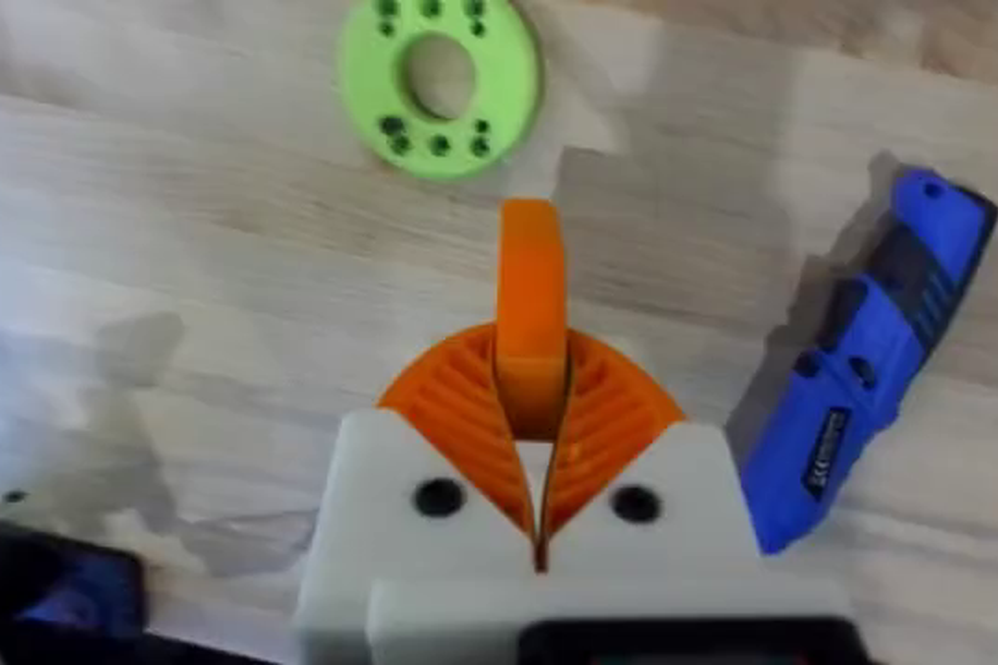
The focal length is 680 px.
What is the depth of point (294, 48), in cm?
31.8
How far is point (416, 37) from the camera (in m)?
0.294
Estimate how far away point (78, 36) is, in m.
0.326
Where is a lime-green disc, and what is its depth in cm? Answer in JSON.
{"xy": [442, 148], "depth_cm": 31.6}
